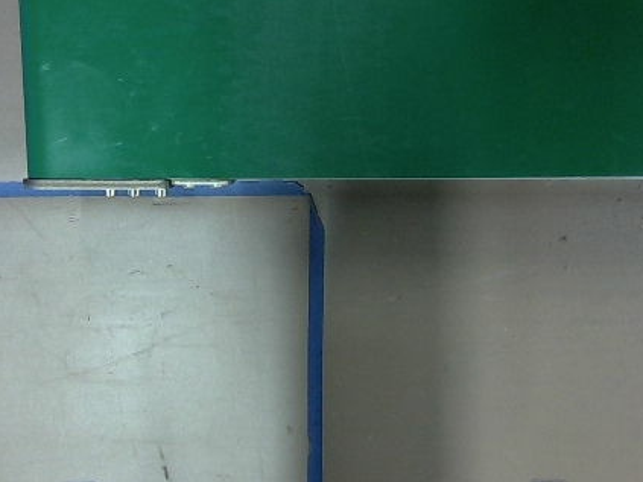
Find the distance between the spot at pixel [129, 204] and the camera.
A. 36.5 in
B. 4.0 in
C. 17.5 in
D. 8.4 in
C.
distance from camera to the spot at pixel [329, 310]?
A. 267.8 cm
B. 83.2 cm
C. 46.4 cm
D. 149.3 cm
C.
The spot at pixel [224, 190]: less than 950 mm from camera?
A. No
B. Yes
B.
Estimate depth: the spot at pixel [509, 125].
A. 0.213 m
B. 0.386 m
B.
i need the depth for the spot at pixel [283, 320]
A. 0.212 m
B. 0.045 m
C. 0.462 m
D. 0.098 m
C.
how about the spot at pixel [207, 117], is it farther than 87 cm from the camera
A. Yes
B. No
B.
